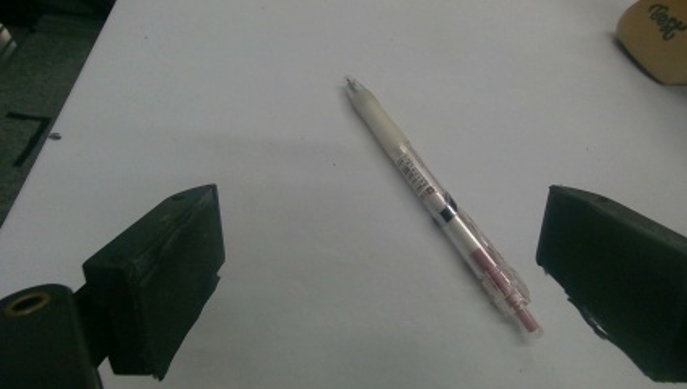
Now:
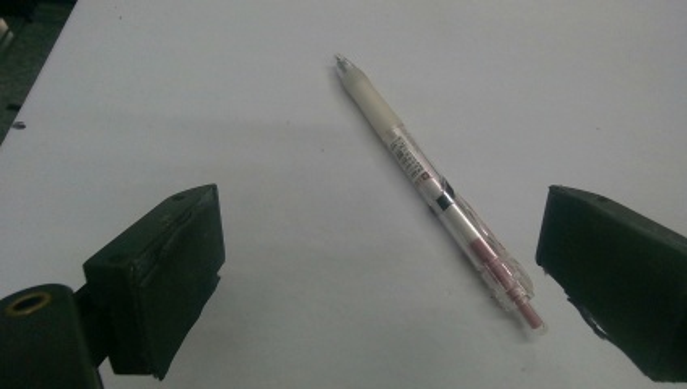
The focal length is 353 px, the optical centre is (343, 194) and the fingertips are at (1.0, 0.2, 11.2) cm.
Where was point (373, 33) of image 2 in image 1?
[380, 56]
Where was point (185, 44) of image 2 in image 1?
[206, 63]
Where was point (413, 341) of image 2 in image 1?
[419, 342]
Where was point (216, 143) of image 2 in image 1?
[235, 156]
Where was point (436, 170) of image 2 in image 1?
[440, 185]
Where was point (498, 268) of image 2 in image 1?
[497, 276]
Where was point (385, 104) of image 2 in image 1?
[392, 123]
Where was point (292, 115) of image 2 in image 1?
[305, 132]
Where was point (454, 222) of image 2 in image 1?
[456, 233]
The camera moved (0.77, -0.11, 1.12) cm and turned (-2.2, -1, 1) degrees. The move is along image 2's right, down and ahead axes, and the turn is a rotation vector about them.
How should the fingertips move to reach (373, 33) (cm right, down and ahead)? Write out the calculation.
Match in image 1: (380, 56)
Lens distortion: small
Corrected for the turn = (380, 56) rotated by (2.2, 1, -1) degrees = (384, 39)
Shift in x = 384 - 373 = 11 px
Pixels from centre = 384 - 343 = 41 px
Depth = (focal length * move right - pixels from centre * move ahead) / shift = (353 * 0.77 - 41 * 1.12) / 11 = (271.81 - 45.92) / 11 = 225.89 / 11 = 20.5 cm
Right of the camera = (x - centre x) * depth / focal length = (373 - 343) * 20.5 / 353 = 1.7 cm
Down from the camera = (y - centre y) * depth / focal length = (33 - 194) * 20.5 / 353 = -9.3 cm
Offset = (right, down, depth) - fingertips = (1.7, -9.3, 20.5) - (1.0, 0.2, 11.2) = (0.7, -9.5, 9.3) cm
Between the fingers? no
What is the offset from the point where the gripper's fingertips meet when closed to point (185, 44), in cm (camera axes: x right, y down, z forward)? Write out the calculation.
Match in image 1: (206, 63)
Lens distortion: small
Corrected for the turn = (206, 63) rotated by (2.2, 1, -1) degrees = (209, 51)
Shift in x = 209 - 185 = 24 px
Pixels from centre = 209 - 343 = -134 px
Depth = (focal length * move right - pixels from centre * move ahead) / shift = (353 * 0.77 - (-134) * 1.12) / 24 = (271.81 - (-150.08)) / 24 = 421.89 / 24 = 17.6 cm
Right of the camera ≈ -8.0 cm
Down from the camera ≈ -7.6 cm
Offset = (right, down, depth) - fingertips = (-8.0, -7.6, 17.6) - (1.0, 0.2, 11.2) = (-9.0, -7.8, 6.4) cm
Between the fingers? no
